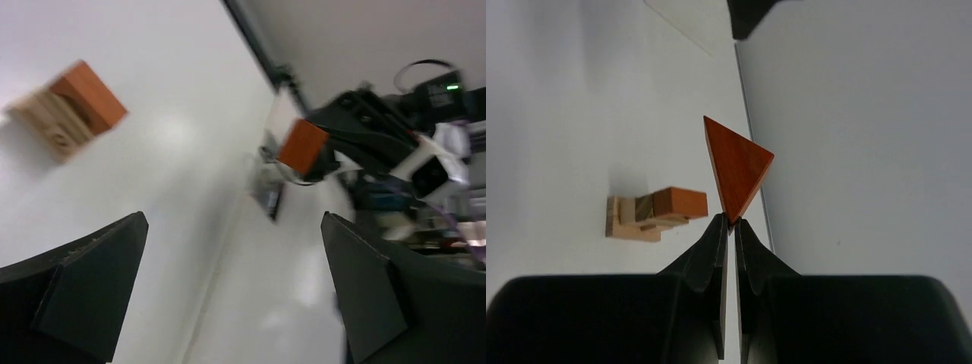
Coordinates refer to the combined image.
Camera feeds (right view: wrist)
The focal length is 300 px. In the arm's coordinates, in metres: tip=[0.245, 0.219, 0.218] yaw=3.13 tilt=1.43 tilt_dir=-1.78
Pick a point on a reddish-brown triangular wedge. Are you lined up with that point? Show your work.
Reddish-brown triangular wedge: pixel (735, 167)
Where the gripper would land, going straight down: (519, 279)
Error right in the picture ~ -0.012 m (as if seen from straight overhead; perspective puts the point's pixel right of the landing spot)
Error up in the picture ~ 0.026 m
Picture right, in the arm's axes = (cos(yaw), sin(yaw)) = (cos(3.13), sin(3.13)) = (-1.000, 0.012)
Picture up, in the arm's axes = (-sin(yaw), cos(yaw)) = (-0.012, -1.000)
Move = error right * picture right + error up * picture up = -0.012 * (-1.000, 0.012) + 0.026 * (-0.012, -1.000) = (0.012, -0.026) m
Target = tip + move = (0.245, 0.219) + (0.012, -0.026) = (0.257, 0.193) m
Length of the move = sqrt(0.012**2 + (-0.026)**2) = 0.029 m
Lined up (within 0.02 m)? 0.029 >= 0.02, so no
